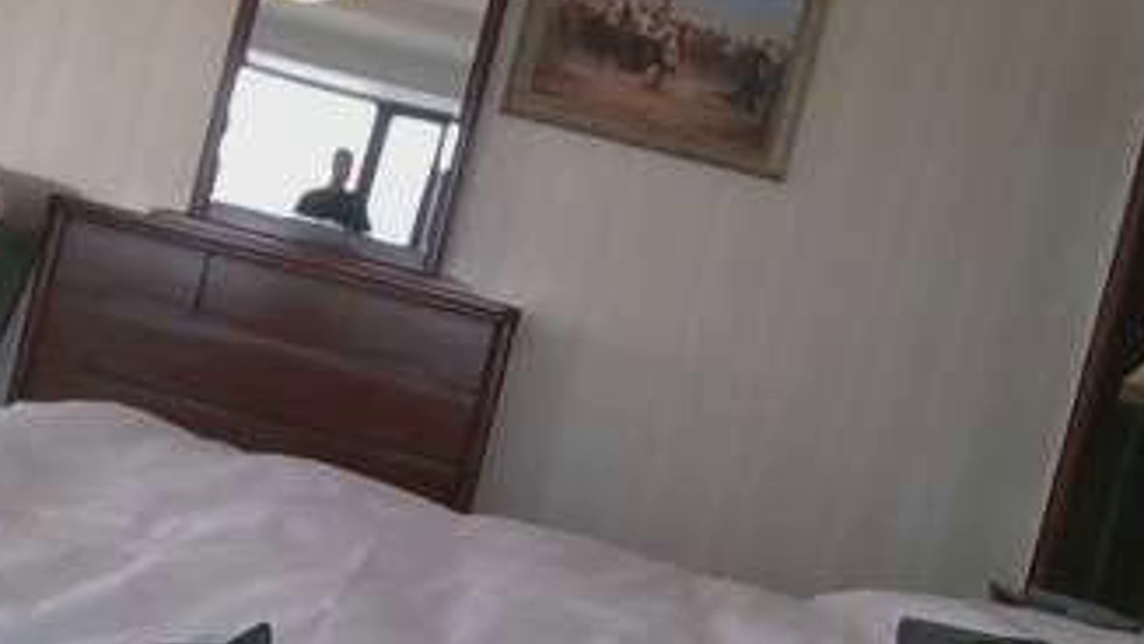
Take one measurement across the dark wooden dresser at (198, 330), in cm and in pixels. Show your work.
True size: about 109.0 cm
Endpoints: (35, 289), (493, 404)
Size in the image = sqrt((493 - 35)^2 + (404 - 289)^2) = 472 px
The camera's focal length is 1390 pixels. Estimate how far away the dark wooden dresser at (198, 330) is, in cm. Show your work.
Distance = focal length * true size / size in the image = 1390 * 109.0 / 472 = 321.0 cm
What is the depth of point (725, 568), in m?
3.669
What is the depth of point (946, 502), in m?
3.669
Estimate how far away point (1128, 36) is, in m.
3.643
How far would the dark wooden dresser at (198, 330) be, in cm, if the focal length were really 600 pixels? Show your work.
Distance = focal length * true size / size in the image = 600 * 109.0 / 472 = 138.6 cm
